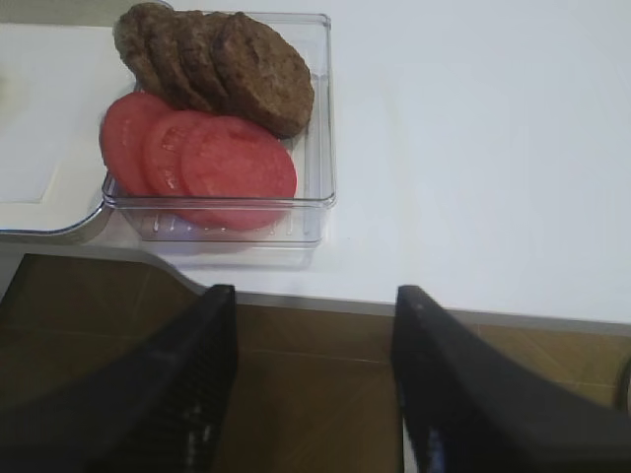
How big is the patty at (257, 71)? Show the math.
Real size ~ 8.2 cm
Edge pixels: (213, 44), (311, 105)
Size in the image = sqrt((311 - 213)**2 + (105 - 44)**2) = 115 px
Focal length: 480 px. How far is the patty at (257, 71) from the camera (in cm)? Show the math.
Distance = focal length * real size / size in the image = 480 * 8.2 / 115 = 34.2 cm
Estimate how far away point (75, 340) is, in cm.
109.1
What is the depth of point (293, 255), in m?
0.310
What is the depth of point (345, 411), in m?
1.036
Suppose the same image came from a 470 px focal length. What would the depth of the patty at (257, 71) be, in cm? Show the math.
Distance = focal length * real size / size in the image = 470 * 8.2 / 115 = 33.5 cm
